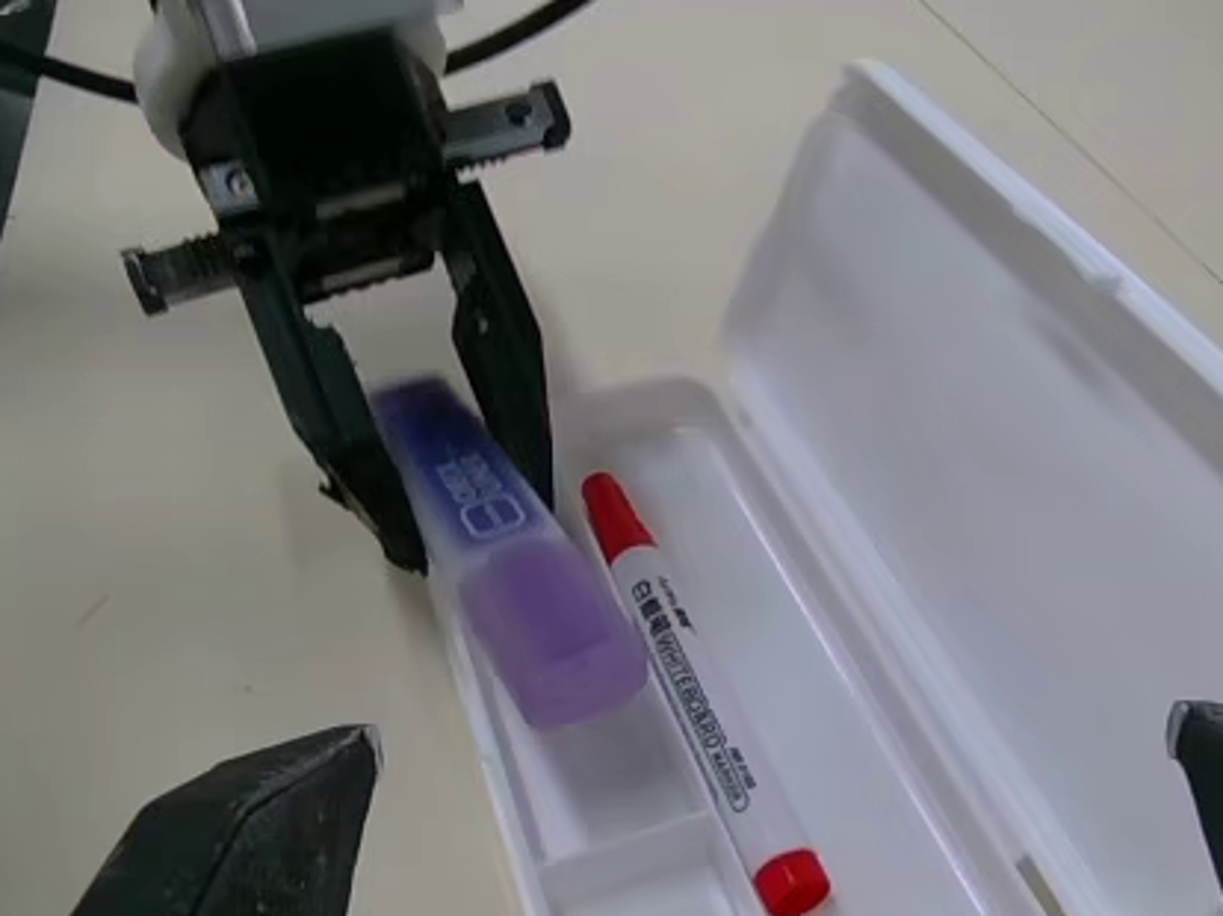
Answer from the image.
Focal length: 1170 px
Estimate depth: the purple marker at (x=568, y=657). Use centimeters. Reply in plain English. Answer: The camera sees the purple marker at (x=568, y=657) at a depth of 22.0 cm.
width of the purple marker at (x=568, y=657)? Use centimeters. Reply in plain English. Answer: The width of the purple marker at (x=568, y=657) is 2.5 cm.
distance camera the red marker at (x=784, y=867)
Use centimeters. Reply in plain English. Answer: From where the picture was taken, the red marker at (x=784, y=867) is about 21.9 cm away.
